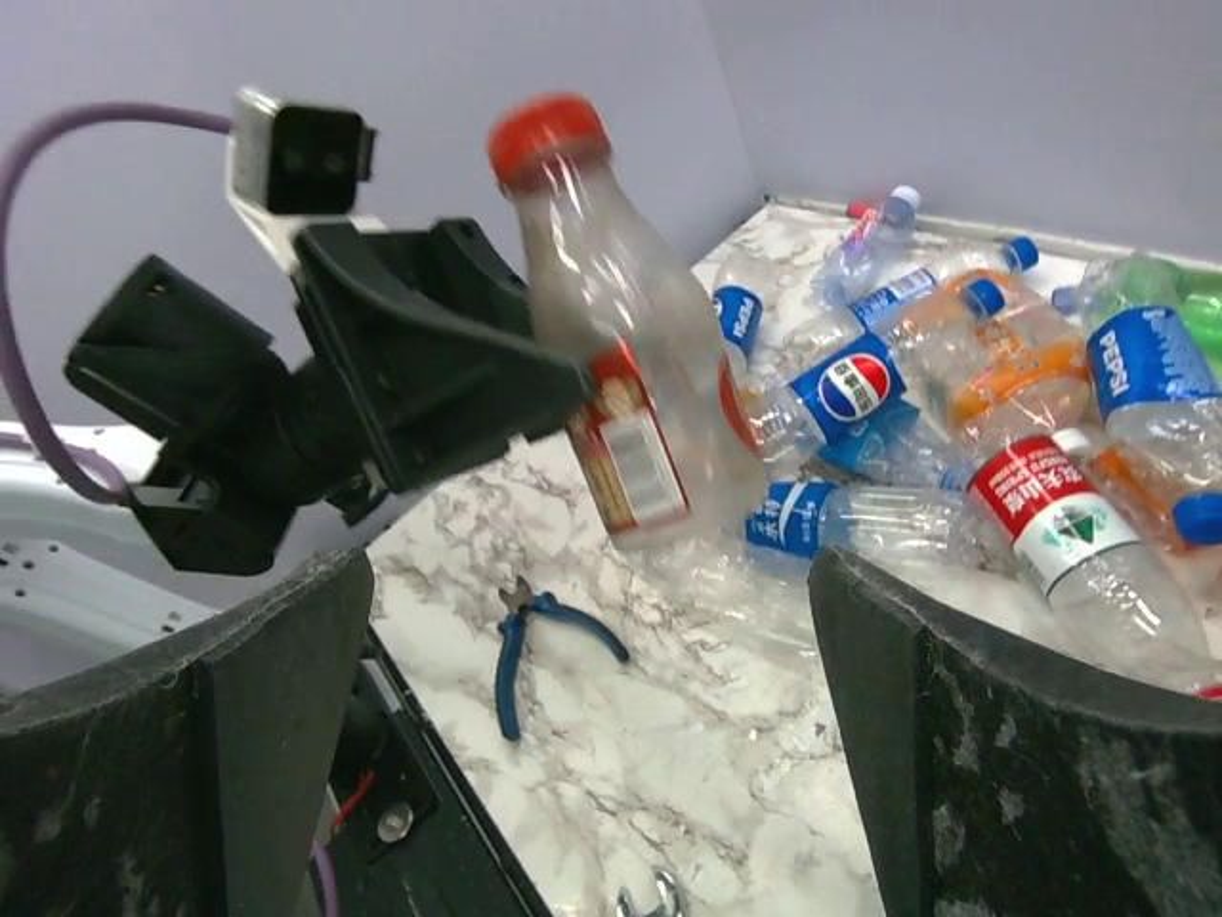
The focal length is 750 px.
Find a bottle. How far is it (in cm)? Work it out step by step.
Position in the image: (663, 447)
Endpoints: (546, 96), (696, 531)
Size in pixels = √((696 - 546)² + (531 - 96)²) = 460 px
Real size ≈ 14.1 cm
Depth = focal length · real size / size in pixels = 750 · 14.1 / 460 = 23.0 cm
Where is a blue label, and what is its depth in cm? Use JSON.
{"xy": [1148, 362], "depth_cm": 48.2}
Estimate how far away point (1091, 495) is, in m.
0.454
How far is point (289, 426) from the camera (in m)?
0.316
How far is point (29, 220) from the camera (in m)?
0.599
